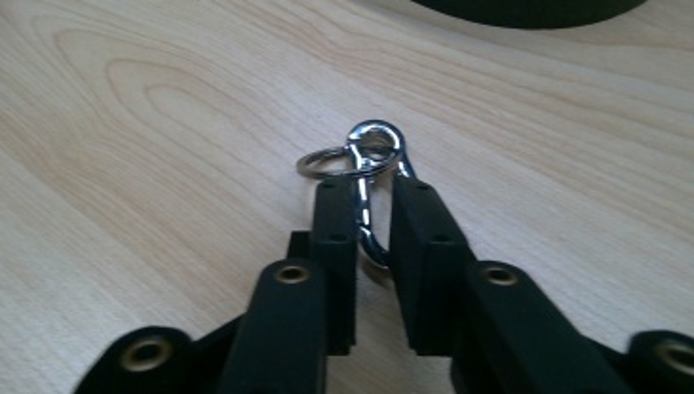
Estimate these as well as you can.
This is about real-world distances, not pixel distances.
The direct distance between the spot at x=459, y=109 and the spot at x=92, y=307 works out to 0.128 m.
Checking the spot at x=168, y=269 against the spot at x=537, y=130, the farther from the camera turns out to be the spot at x=537, y=130.
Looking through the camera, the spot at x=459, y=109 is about 0.142 m away.
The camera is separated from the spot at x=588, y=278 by 0.116 m.
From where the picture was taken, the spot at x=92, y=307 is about 0.111 m away.
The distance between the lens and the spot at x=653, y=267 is 0.117 m.
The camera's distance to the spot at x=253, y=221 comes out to 0.123 m.
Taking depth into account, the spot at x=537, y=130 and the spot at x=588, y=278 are 0.050 m apart.
